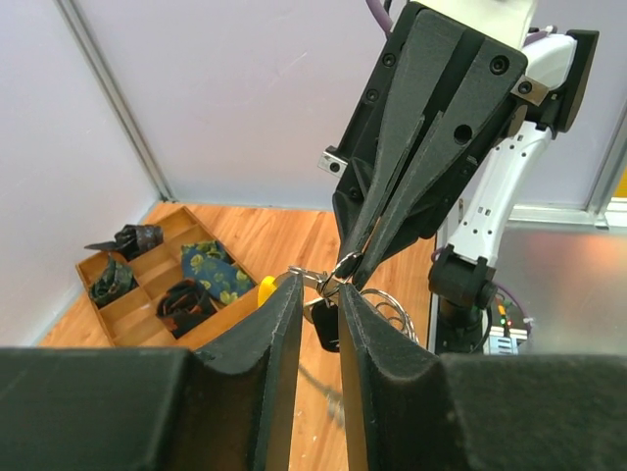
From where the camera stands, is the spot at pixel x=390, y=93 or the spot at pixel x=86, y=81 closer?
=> That would be the spot at pixel x=390, y=93.
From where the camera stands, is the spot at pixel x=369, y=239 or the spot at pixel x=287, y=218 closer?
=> That would be the spot at pixel x=369, y=239.
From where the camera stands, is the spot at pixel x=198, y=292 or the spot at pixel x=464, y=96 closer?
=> That would be the spot at pixel x=464, y=96.
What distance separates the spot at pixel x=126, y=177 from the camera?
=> Approximately 0.937 meters.
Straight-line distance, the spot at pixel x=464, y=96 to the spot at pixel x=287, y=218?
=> About 0.733 meters.
